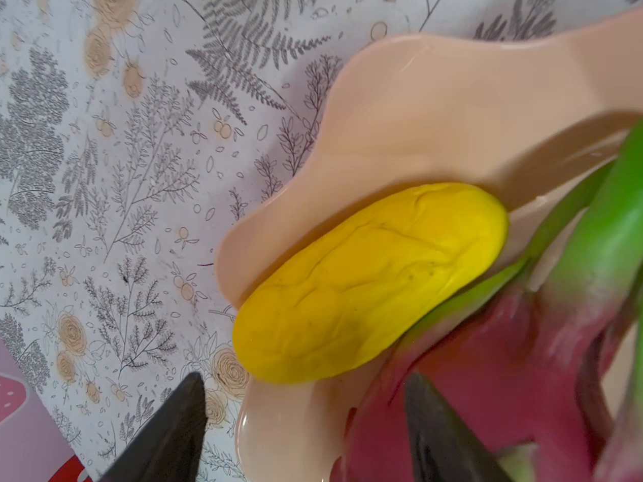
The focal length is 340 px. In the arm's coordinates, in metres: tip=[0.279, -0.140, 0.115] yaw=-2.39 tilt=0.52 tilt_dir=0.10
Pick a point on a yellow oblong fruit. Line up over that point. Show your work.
Yellow oblong fruit: at (337, 304)
Going straight down, the gripper lands at: (349, 319)
Offset right in the picture ≈ -0.005 m
Offset up in the picture ≈ 0.005 m
Picture right, in the arm's axes = (cos(yaw), sin(yaw)) = (cos(-2.39), sin(-2.39)) = (-0.731, -0.683)
Picture up, in the arm's axes = (-sin(yaw), cos(yaw)) = (0.683, -0.731)
Move = offset right × picture right + offset up × picture up = -0.005 × (-0.731, -0.683) + 0.005 × (0.683, -0.731) = (0.007, 0.000) m
Target = tip + move = (0.279, -0.140) + (0.007, 0.000) = (0.286, -0.140) m
Length of the move = √(0.007² + 0.000²) = 0.007 m
Lined up to begin with (within 0.02 m)? 0.007 < 0.02, so yes
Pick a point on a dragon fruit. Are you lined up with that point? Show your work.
Dragon fruit: at (512, 349)
Going straight down, the gripper lands at: (349, 319)
Offset right in the picture ≈ 0.055 m
Offset up in the picture ≈ -0.001 m
Picture right, in the arm's axes = (cos(yaw), sin(yaw)) = (cos(-2.39), sin(-2.39)) = (-0.731, -0.683)
Picture up, in the arm's axes = (-sin(yaw), cos(yaw)) = (0.683, -0.731)
Move = offset right × picture right + offset up × picture up = 0.055 × (-0.731, -0.683) + (-0.001) × (0.683, -0.731) = (-0.041, -0.037) m
Target = tip + move = (0.279, -0.140) + (-0.041, -0.037) = (0.238, -0.177) m
Length of the move = √((-0.041)² + (-0.037)²) = 0.055 m
Lined up (within 0.02 m)? 0.055 ≥ 0.02, so no
